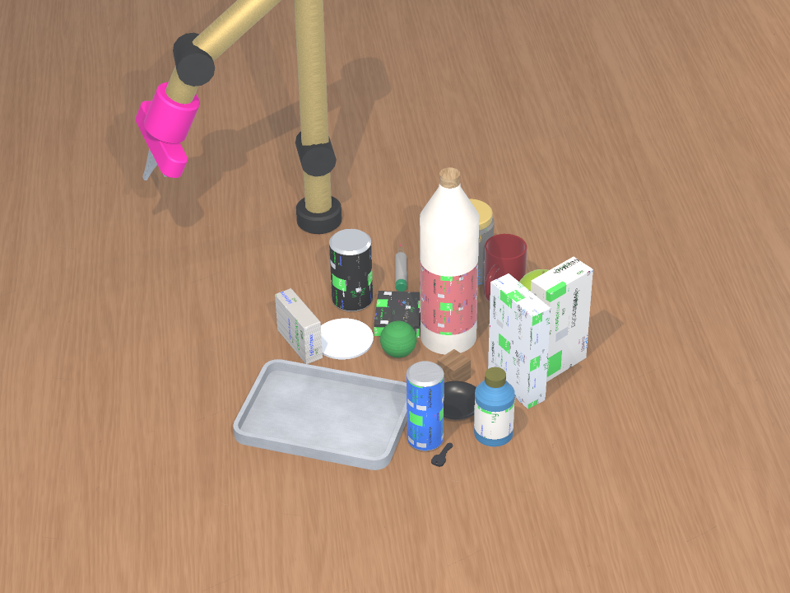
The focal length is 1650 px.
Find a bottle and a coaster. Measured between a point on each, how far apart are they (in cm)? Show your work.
Bottle: pixel (494, 408), depth ≈ 235.0 cm
Coaster: pixel (346, 338), depth ≈ 258.1 cm
Gap across the image ≈ 23.7 cm
Depth gap = 258.1 - 235.0 = 23.1 cm
Straight-line distance = √(gap across the image² + depth gap²) = √(23.7² + 23.1²) = 33.1 cm
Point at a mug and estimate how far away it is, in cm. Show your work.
Position in the image: (504, 259)
Opposite edges: (485, 267), (525, 267)
Size in pixels = 525 - 485 = 40 px
Physical size ≈ 6.4 cm
Distance from the camera = focal length × physical size / size in pixels = 1650 × 6.4 / 40 = 264.0 cm
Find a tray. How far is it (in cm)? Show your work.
Position in the image: (323, 414)
Opposite edges: (245, 399), (403, 428)
Size in pixels = √((403 - 245)² + (428 - 399)²) = 161 px
Physical size ≈ 24.4 cm
Distance from the camera = focal length × physical size / size in pixels = 1650 × 24.4 / 161 = 250.1 cm
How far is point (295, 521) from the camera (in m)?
2.29
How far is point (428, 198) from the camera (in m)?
2.87
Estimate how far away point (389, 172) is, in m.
2.94
